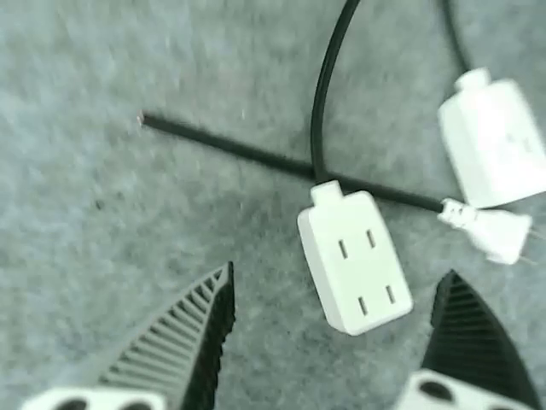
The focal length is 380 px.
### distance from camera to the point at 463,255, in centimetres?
about 18 cm

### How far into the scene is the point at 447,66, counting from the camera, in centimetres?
about 18 cm

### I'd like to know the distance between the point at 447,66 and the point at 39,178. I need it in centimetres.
about 18 cm

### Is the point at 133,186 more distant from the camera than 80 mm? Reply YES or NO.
YES

